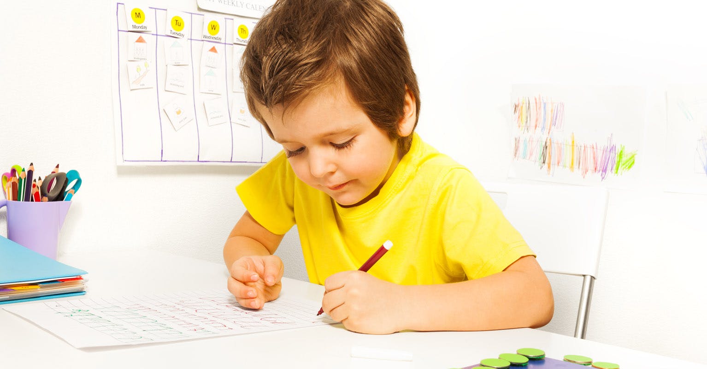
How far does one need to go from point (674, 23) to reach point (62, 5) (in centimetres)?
107

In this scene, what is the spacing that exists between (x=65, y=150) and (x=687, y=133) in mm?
1097

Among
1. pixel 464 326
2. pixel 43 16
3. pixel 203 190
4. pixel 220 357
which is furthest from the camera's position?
pixel 203 190

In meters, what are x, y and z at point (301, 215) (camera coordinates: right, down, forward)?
(-0.09, 0.05, 1.04)

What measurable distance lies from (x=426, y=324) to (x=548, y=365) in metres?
0.16

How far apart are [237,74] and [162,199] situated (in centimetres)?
30

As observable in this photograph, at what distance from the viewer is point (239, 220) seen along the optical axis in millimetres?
1082

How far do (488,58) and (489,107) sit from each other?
114mm

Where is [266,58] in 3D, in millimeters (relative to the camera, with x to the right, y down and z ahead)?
(-113, -164, 774)

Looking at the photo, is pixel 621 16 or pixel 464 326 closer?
pixel 464 326

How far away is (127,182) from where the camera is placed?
1134 millimetres

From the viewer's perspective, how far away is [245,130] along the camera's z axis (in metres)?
1.28

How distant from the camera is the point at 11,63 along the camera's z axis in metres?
0.98

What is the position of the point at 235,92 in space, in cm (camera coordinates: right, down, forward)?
(-25, -19, 126)

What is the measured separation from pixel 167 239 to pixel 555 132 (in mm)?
824

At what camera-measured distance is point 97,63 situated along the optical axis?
1.07 metres

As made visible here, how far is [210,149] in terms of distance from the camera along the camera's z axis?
48.4 inches

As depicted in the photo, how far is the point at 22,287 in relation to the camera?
2.35 ft

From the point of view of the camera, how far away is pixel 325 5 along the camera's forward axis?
81 cm

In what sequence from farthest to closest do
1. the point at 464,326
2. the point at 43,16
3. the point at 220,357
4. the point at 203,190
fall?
the point at 203,190 → the point at 43,16 → the point at 464,326 → the point at 220,357

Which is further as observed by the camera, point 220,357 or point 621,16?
point 621,16

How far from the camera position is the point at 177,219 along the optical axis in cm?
122

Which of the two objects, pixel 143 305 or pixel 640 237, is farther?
pixel 640 237
